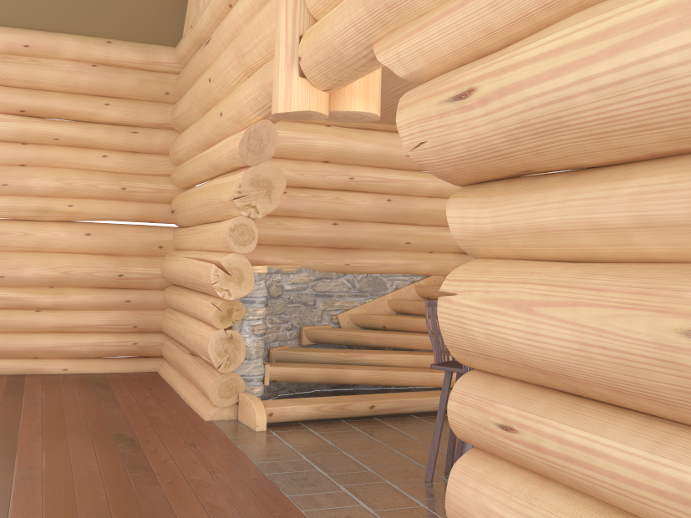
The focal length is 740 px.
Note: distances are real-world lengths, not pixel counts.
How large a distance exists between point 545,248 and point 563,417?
1.98 ft

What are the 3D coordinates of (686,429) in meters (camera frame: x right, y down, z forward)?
(0.93, 0.47, 2.06)

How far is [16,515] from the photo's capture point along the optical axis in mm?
4414

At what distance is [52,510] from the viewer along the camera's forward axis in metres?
4.53

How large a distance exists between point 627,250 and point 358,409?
5299mm

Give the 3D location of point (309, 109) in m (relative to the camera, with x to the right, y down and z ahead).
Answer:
(-0.24, -1.01, 5.00)

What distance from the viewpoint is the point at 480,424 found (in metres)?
2.80

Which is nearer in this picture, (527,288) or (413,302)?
(527,288)

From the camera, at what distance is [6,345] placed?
9.18 metres

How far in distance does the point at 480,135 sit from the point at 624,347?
1040 mm

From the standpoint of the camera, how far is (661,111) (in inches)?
80.5

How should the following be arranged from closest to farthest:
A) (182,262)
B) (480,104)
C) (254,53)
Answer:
(480,104) → (254,53) → (182,262)

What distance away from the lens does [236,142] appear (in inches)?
256

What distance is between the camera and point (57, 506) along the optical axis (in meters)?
4.59

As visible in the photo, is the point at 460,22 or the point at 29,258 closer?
the point at 460,22

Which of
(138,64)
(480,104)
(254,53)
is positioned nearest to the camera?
(480,104)

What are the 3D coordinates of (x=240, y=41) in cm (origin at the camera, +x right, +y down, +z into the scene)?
(-92, -190, 642)

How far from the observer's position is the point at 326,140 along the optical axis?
873cm

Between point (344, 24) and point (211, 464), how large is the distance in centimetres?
341

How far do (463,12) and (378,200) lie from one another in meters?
6.06

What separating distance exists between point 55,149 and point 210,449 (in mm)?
5135

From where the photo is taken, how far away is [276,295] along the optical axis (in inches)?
329

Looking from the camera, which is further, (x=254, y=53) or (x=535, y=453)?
(x=254, y=53)
